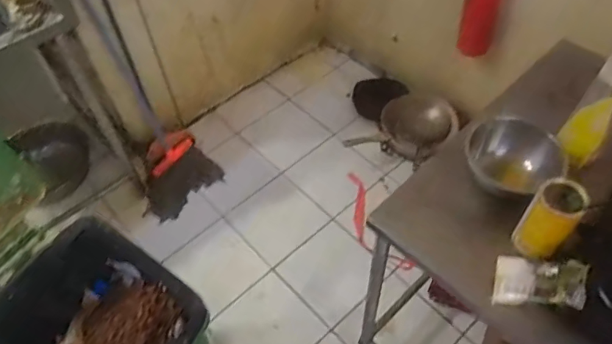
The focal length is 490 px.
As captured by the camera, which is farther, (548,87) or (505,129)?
(548,87)

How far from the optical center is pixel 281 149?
2196mm

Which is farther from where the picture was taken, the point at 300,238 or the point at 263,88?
the point at 263,88

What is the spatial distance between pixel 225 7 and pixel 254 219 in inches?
36.51

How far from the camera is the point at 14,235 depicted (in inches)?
45.59

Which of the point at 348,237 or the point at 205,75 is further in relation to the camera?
the point at 205,75

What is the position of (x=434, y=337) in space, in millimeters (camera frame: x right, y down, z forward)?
(432, 555, 1638)

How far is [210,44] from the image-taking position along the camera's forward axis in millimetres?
2128

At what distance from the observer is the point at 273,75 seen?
2.357 meters

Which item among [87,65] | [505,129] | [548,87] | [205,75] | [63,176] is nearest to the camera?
[505,129]

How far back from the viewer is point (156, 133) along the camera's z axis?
6.612 feet

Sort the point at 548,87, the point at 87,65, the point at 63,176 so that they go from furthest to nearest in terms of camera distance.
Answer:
1. the point at 63,176
2. the point at 87,65
3. the point at 548,87

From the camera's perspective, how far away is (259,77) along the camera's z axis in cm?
232.2

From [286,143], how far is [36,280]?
1254 mm

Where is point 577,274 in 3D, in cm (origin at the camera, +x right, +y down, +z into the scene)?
(40.7, 15.3, 73.2)

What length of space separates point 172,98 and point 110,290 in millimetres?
1026

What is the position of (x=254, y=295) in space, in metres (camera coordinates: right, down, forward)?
(-0.181, 0.433, 1.714)

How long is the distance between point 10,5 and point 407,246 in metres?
1.253

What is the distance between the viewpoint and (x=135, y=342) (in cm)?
112.7

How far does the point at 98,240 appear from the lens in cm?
121.8

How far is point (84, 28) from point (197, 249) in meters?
0.888

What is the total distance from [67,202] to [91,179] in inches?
5.27

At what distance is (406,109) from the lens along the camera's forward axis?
7.186 feet
